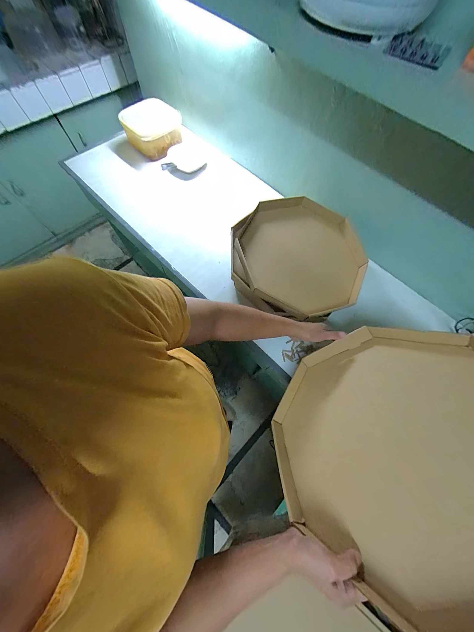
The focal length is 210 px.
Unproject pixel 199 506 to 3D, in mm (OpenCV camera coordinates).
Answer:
(-42, 212, 238)

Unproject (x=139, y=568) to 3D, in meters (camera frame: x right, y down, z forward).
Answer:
(-0.079, 0.206, 0.174)

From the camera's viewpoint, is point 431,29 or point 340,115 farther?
point 340,115

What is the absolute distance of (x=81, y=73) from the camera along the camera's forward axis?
49.87 inches

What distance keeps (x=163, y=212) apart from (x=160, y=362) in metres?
1.176

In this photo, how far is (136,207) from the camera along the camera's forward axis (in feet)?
3.919

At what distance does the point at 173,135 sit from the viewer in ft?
2.966

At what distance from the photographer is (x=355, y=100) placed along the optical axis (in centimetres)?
55.0

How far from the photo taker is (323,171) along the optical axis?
77.8 centimetres

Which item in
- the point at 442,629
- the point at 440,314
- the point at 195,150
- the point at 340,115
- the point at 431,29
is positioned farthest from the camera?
the point at 195,150

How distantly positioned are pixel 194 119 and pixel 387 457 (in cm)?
159.9

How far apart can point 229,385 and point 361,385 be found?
3.009ft

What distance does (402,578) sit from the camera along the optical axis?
11.06 inches

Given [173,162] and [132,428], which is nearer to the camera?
[132,428]

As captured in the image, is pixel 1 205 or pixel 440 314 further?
pixel 1 205

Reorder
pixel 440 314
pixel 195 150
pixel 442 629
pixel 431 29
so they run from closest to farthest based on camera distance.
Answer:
pixel 442 629
pixel 431 29
pixel 440 314
pixel 195 150

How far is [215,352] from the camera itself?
4.258 feet

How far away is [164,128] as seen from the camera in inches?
41.07

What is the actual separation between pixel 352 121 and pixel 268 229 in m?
0.362

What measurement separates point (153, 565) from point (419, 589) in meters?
0.340

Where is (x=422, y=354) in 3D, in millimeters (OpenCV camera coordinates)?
(372, 77, 427)

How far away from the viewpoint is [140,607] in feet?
0.562

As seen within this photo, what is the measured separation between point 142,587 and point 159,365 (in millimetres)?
177
